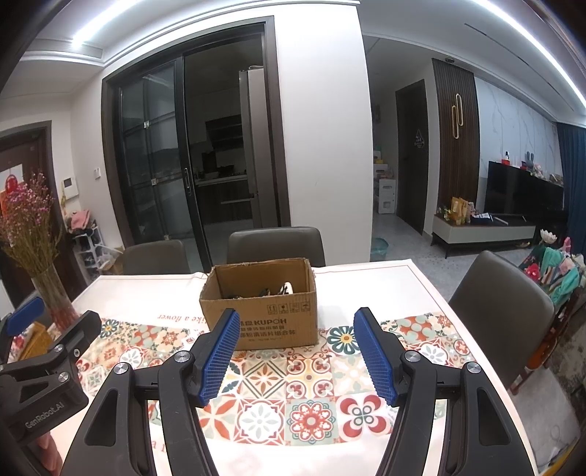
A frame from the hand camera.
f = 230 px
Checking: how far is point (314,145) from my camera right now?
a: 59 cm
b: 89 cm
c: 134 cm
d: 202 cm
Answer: c
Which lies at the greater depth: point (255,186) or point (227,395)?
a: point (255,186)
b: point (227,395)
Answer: a
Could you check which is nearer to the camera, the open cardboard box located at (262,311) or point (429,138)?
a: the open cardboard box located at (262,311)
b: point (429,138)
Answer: a
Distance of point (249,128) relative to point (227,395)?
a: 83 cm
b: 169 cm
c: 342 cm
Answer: b
